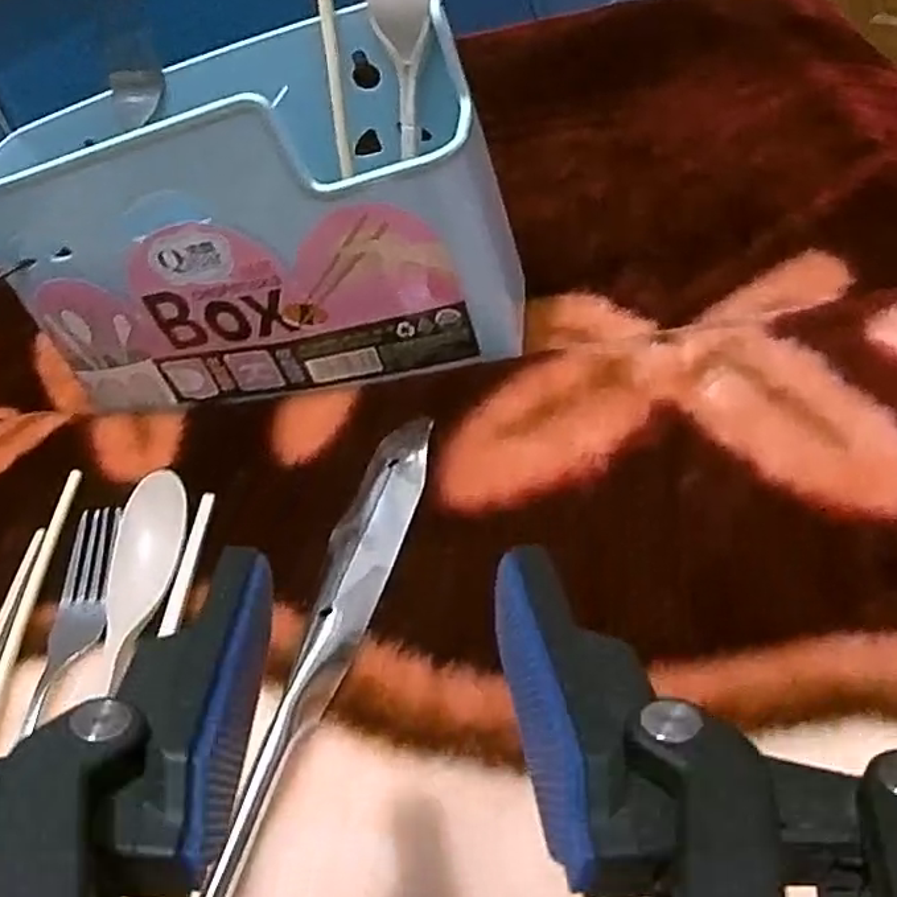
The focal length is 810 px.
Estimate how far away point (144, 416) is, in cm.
31.6
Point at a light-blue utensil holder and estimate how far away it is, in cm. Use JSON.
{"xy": [204, 254], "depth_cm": 25.8}
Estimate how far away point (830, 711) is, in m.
0.144
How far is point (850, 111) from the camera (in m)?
0.293
